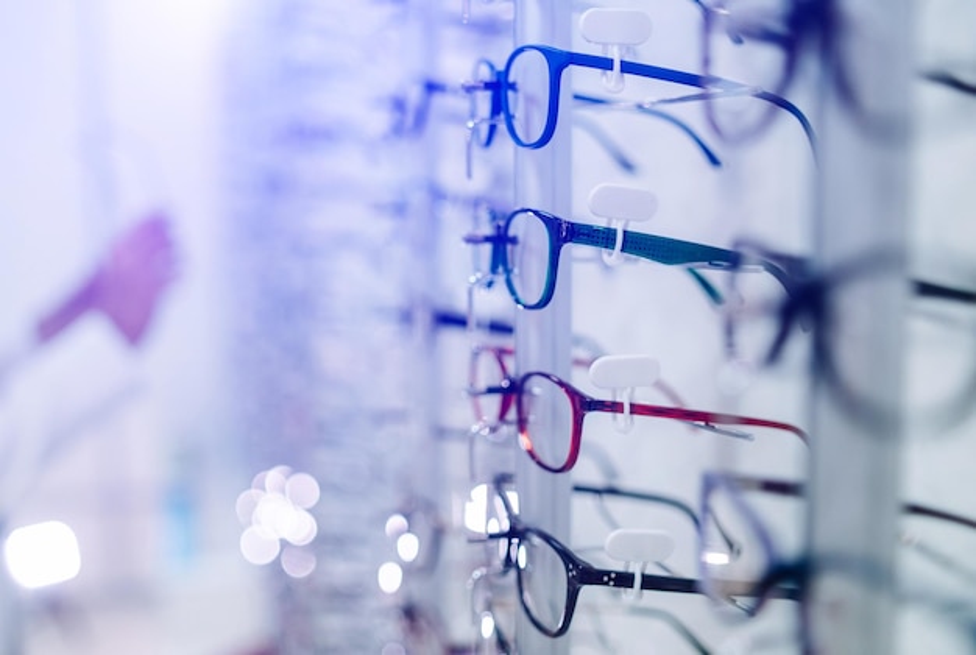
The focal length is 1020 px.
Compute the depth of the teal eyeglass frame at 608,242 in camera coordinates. 0.409 m
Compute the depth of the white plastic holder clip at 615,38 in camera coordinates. 0.401 m
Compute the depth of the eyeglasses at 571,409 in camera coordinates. 0.422 m
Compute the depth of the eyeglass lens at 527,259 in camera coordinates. 0.431 m
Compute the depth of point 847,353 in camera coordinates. 0.430 m
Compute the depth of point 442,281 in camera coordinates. 0.613 m
